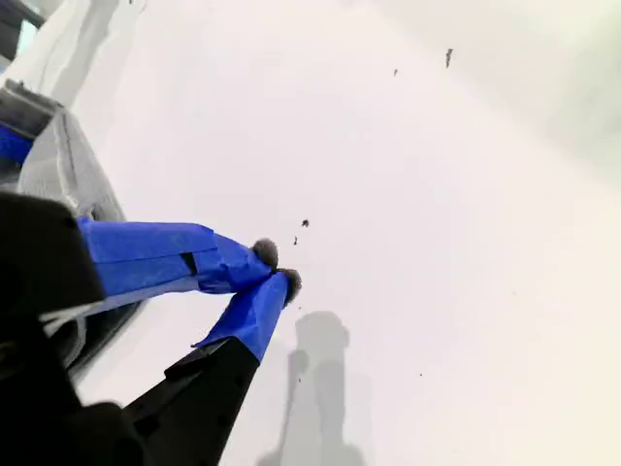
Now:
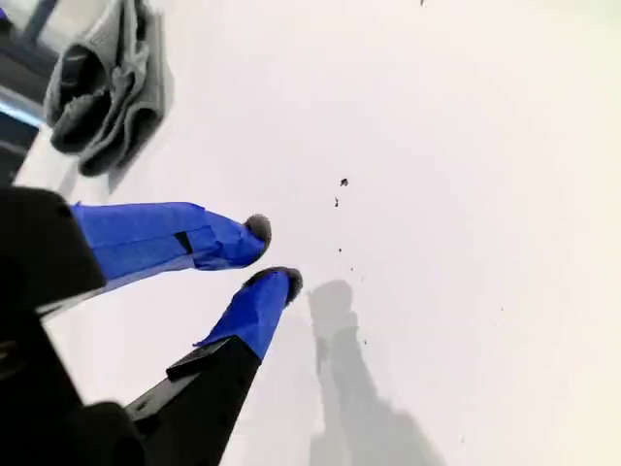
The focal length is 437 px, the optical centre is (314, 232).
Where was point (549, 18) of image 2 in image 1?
[507, 125]
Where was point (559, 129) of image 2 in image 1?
[494, 228]
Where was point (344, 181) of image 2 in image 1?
[306, 222]
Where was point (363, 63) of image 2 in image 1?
[342, 114]
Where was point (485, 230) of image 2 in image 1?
[418, 301]
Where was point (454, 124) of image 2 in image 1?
[411, 197]
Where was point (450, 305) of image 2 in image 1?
[377, 360]
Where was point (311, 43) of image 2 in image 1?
[298, 77]
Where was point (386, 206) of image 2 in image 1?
[339, 256]
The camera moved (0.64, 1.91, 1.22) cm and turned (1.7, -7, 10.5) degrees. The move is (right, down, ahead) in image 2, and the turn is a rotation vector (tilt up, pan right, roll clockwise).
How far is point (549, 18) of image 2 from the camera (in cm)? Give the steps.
Match in image 1: (507, 125)
Lens distortion: small
With the camera's turn undone = (507, 125) rotated by (-1.7, 7, -10.5) degrees = (549, 92)
Parallax in y = 92 - 18 = 74 px
Pixels from centre = 92 - 232 = -140 px
Depth = (focal length · move down - pixels from centre · move ahead) / parallax = (437 · 1.91 - (-140) · 1.22) / 74 = (834.67 - (-170.8)) / 74 = 1005.47 / 74 = 13.6 cm
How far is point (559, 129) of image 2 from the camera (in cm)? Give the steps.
Match in image 1: (494, 228)
Lens distortion: small
With the camera's turn undone = (494, 228) rotated by (-1.7, 7, -10.5) degrees = (557, 201)
Parallax in y = 201 - 129 = 72 px
Pixels from centre = 201 - 232 = -31 px
Depth = (focal length · move down - pixels from centre · move ahead) / parallax = (437 · 1.91 - (-31) · 1.22) / 72 = (834.67 - (-37.82)) / 72 = 872.49 / 72 = 12.1 cm
